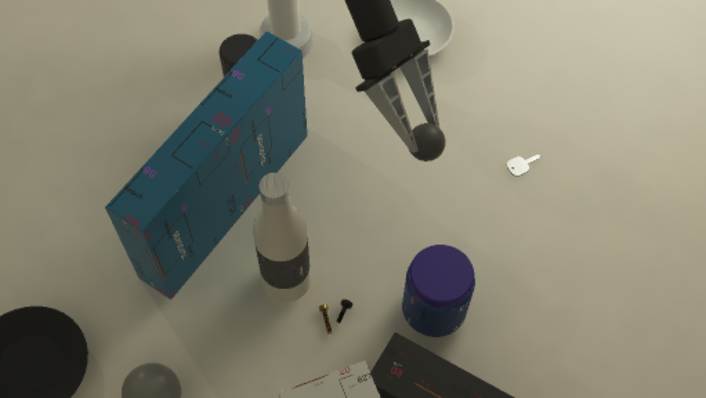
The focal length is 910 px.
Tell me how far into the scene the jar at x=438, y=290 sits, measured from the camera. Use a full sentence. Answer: The z-distance from the camera to the jar at x=438, y=290 is 1.006 meters.
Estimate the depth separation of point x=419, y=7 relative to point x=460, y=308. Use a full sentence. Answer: Along the depth axis, point x=419, y=7 lies beyond point x=460, y=308 by 0.299 meters.
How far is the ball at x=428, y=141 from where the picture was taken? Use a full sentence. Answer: The ball at x=428, y=141 sits 0.995 meters from the camera.
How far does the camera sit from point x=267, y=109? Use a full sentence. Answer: The z-distance from the camera to point x=267, y=109 is 1.070 meters.
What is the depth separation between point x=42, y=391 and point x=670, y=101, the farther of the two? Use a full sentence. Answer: How much farther point x=670, y=101 is than point x=42, y=391 from the camera: 0.214 meters.
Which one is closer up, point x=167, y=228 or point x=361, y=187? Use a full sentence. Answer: Between point x=167, y=228 and point x=361, y=187, the one more in the foreground is point x=167, y=228.
